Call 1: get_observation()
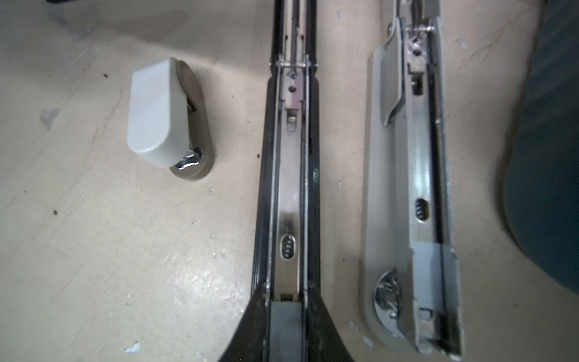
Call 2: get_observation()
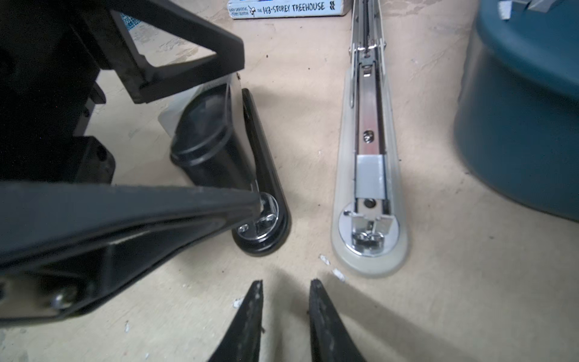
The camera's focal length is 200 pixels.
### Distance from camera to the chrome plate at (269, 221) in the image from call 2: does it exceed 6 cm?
Yes

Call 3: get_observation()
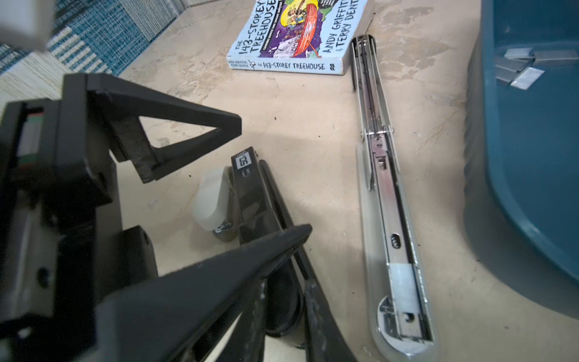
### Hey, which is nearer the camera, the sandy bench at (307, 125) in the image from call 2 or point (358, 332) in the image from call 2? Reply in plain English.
When the sandy bench at (307, 125) in the image from call 2 and point (358, 332) in the image from call 2 are compared by distance to the camera, the closer is point (358, 332) in the image from call 2.

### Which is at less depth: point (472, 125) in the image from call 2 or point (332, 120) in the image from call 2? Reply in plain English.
In the comparison between point (472, 125) in the image from call 2 and point (332, 120) in the image from call 2, the closer to the camera is point (472, 125) in the image from call 2.

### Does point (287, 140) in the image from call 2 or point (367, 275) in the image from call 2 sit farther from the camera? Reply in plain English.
Out of point (287, 140) in the image from call 2 and point (367, 275) in the image from call 2, the one further from the camera is point (287, 140) in the image from call 2.

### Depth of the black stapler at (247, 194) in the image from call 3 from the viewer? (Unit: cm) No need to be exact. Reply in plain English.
The black stapler at (247, 194) in the image from call 3 is at a depth of 15 cm.

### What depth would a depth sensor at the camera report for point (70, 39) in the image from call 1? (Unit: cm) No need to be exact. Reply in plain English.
Looking through the camera, point (70, 39) in the image from call 1 is about 17 cm away.

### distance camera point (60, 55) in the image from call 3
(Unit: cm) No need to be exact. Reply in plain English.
By my estimate, point (60, 55) in the image from call 3 is 45 cm from the camera.

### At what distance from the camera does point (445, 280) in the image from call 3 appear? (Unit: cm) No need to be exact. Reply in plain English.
Point (445, 280) in the image from call 3 appears at a camera distance of 13 cm.

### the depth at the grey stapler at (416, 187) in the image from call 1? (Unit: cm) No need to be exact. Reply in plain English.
Looking through the camera, the grey stapler at (416, 187) in the image from call 1 is about 9 cm away.

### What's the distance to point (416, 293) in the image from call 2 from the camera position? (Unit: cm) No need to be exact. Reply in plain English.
The depth at point (416, 293) in the image from call 2 is 9 cm.

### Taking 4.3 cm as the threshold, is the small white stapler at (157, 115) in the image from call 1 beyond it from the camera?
Yes

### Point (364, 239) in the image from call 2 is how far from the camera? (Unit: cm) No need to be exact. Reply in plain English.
The estimated depth of point (364, 239) in the image from call 2 from the camera is 9 cm.

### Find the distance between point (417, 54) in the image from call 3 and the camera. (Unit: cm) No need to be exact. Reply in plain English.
The distance from the camera to point (417, 54) in the image from call 3 is 24 cm.

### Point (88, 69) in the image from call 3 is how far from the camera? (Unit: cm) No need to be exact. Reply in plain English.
Point (88, 69) in the image from call 3 appears at a camera distance of 49 cm.

